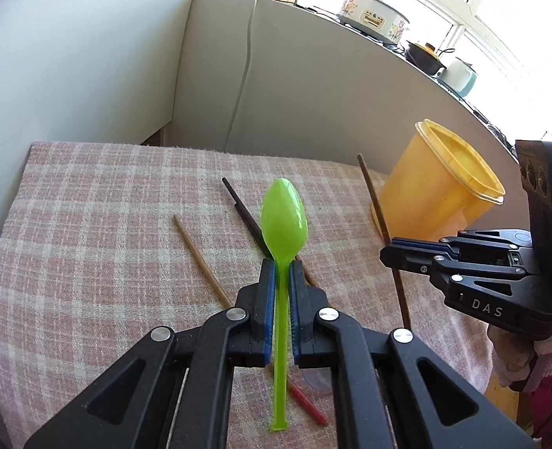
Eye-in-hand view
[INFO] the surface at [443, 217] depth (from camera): 20.7 centimeters.
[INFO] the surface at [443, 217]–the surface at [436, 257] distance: 9.6 centimeters.
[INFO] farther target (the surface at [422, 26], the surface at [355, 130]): The surface at [422, 26].
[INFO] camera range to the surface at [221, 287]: 18.8 centimeters.
